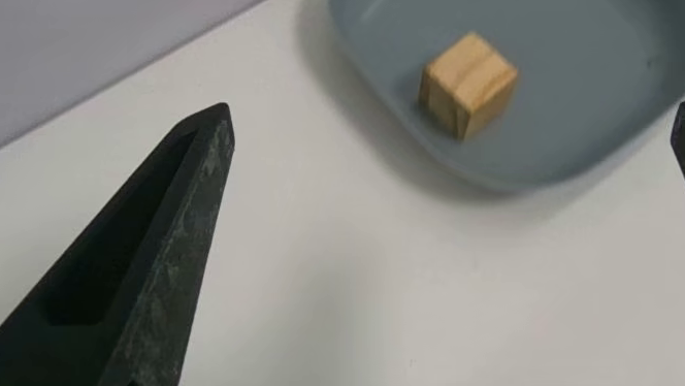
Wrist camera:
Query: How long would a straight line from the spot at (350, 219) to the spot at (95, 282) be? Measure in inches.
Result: That's roughly 6.6 in.
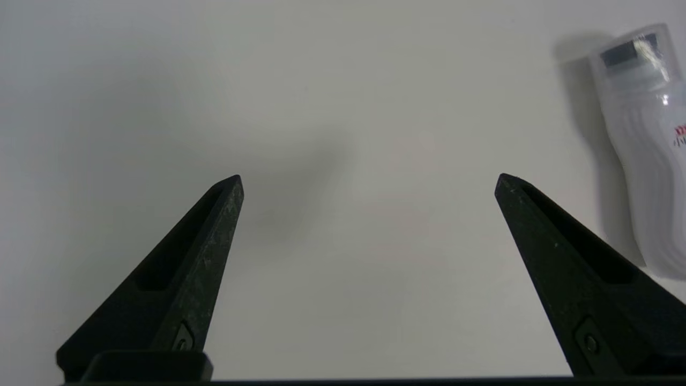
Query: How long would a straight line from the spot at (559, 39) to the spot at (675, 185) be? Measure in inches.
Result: That's roughly 4.7 in.
